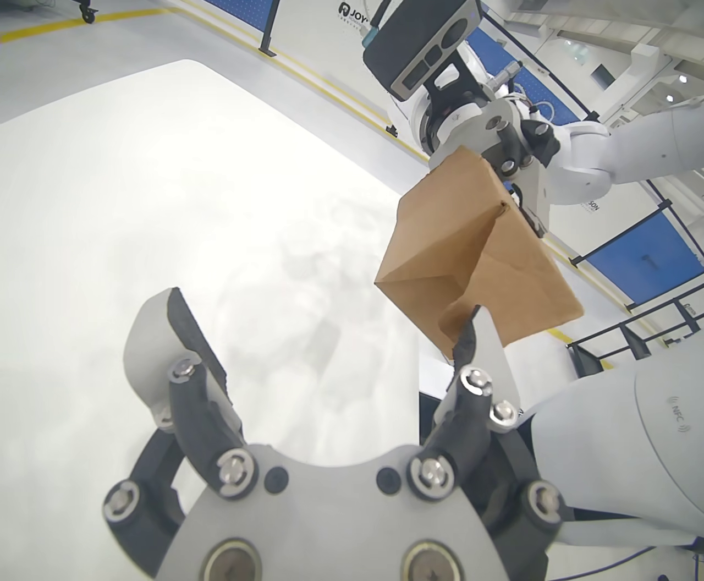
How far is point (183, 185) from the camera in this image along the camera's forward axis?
13.34 inches

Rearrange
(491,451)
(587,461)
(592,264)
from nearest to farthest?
(491,451) < (587,461) < (592,264)

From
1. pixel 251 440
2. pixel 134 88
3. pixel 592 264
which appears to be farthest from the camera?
pixel 592 264

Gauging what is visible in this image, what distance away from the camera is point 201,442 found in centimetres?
6.3

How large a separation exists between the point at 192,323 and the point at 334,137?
2.328 meters

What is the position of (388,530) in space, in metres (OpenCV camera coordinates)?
(0.010, 0.046, 0.049)

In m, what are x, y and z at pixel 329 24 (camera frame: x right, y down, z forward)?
(-0.058, -2.334, 2.127)

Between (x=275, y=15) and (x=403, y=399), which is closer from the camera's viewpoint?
(x=403, y=399)

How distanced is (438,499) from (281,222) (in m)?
0.388

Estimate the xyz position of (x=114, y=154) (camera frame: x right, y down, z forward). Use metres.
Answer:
(-0.276, -0.175, 0.308)

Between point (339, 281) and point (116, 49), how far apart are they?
2210mm

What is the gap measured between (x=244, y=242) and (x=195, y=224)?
6.1cm

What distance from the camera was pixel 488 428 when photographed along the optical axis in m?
0.073

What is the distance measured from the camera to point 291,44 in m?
2.306

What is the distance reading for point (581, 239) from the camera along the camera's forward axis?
10.266 ft

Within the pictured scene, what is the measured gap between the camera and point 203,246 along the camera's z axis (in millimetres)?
308

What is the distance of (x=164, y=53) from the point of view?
1604mm

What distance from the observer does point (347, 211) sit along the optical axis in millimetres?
494

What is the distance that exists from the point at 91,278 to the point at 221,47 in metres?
2.804

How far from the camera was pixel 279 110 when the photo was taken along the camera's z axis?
1.880 m

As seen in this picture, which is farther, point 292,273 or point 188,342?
point 292,273

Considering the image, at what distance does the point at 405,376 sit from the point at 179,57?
8.023ft

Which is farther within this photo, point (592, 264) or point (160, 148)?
point (592, 264)
